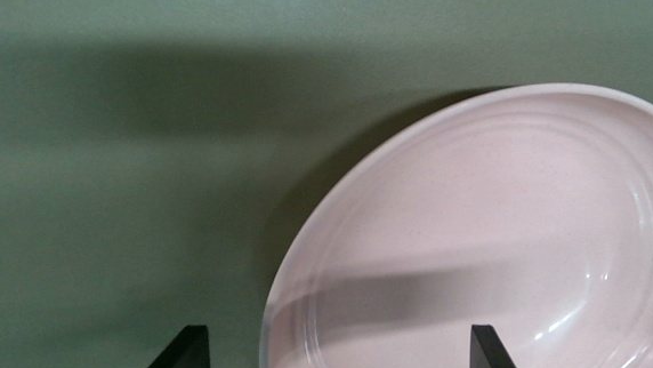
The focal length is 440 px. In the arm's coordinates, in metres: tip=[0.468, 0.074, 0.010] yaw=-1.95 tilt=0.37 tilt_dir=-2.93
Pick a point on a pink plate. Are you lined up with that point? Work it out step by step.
Pink plate: at (551, 214)
Where the gripper would land: (335, 310)
Gap right in the picture ≈ 0.093 m
Gap up in the picture ≈ 0.029 m
Picture right, in the arm's axes = (cos(yaw), sin(yaw)) = (cos(-1.95), sin(-1.95)) = (-0.370, -0.929)
Picture up, in the arm's axes = (-sin(yaw), cos(yaw)) = (0.929, -0.370)
Move = gap right * picture right + gap up * picture up = 0.093 * (-0.370, -0.929) + 0.029 * (0.929, -0.370) = (-0.007, -0.097) m
Target = tip + move = (0.468, 0.074) + (-0.007, -0.097) = (0.461, -0.023) m
Distance to move = sqrt((-0.007)^2 + (-0.097)^2) = 0.097 m
Lined up (within 0.02 m)? 0.097 >= 0.02, so no
